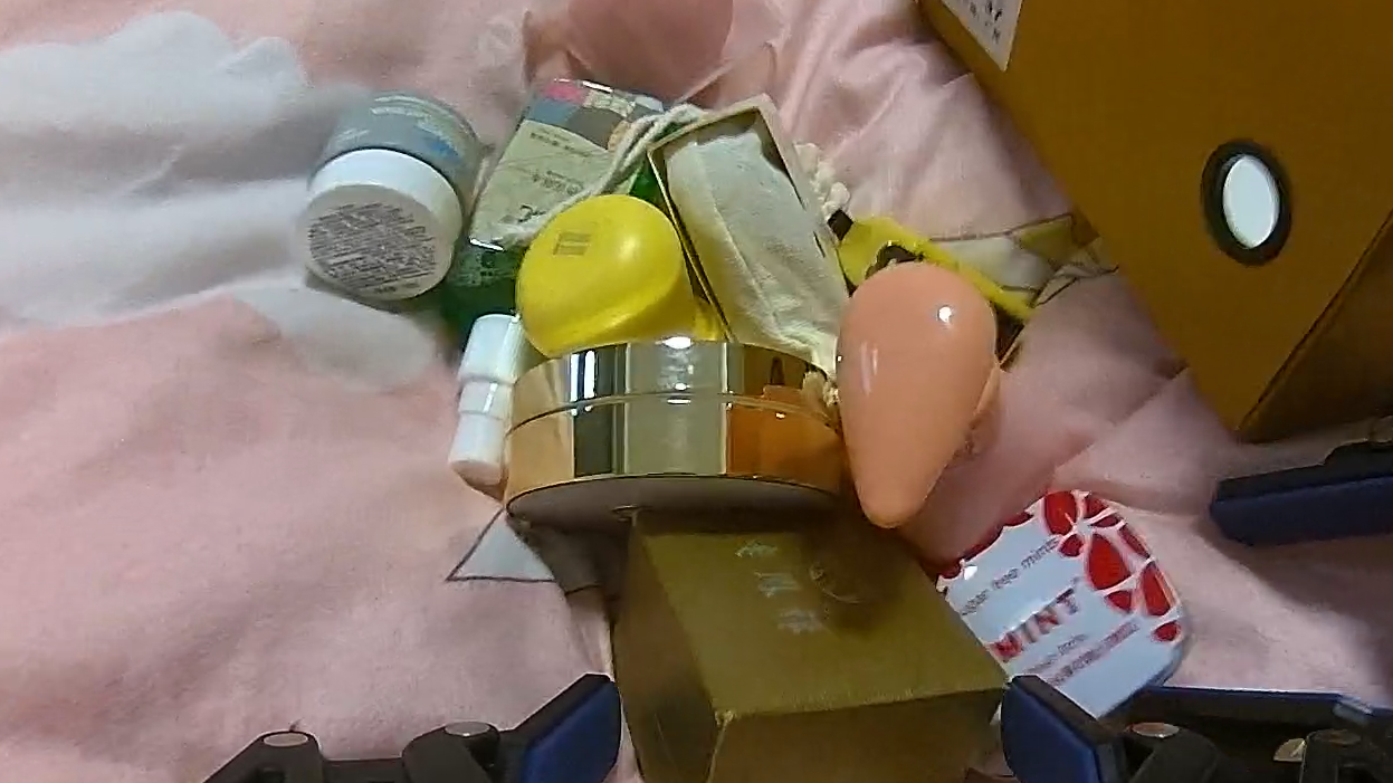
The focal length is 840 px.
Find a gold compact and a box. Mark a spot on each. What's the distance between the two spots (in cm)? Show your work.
Gold compact: at (679, 421), depth: about 15.5 cm
Box: at (809, 698), depth: about 12.8 cm
Gap across the image: about 5.1 cm
Depth gap = 15.5 - 12.8 = 2.7 cm
Straight-line distance = sqrt(gap across the image^2 + depth gap^2) = sqrt(5.1^2 + 2.7^2) = 5.8 cm
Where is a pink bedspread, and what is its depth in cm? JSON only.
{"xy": [194, 522], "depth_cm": 10.6}
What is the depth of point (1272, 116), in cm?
13.7
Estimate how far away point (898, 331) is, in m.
0.126
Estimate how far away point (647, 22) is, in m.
0.212
